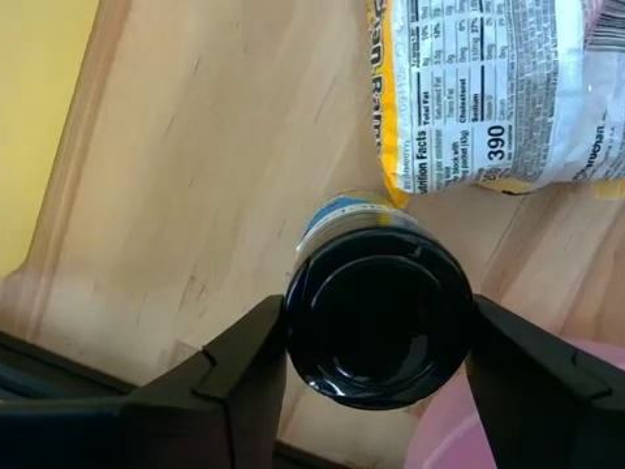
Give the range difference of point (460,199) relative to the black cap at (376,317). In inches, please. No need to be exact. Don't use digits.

Four inches.

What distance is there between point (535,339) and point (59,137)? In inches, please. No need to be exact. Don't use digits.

Eight inches.

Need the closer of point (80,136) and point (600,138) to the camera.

Point (600,138).

